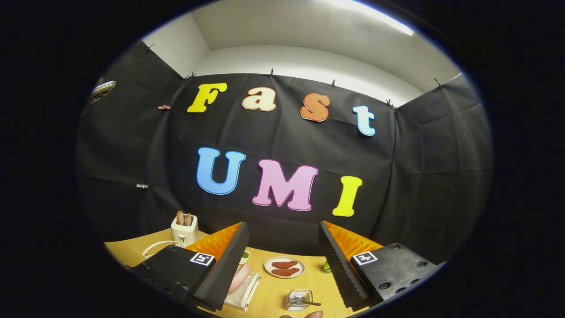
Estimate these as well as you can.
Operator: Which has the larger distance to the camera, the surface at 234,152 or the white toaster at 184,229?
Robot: The surface at 234,152 is more distant.
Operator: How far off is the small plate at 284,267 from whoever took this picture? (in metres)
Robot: Roughly 0.520 m.
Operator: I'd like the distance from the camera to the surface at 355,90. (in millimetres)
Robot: Its depth is about 1038 mm.
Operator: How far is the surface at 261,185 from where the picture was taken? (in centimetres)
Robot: 82.2 cm.
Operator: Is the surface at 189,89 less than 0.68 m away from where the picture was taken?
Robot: no
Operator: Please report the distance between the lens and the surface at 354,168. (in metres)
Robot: Maybe 0.869 m.
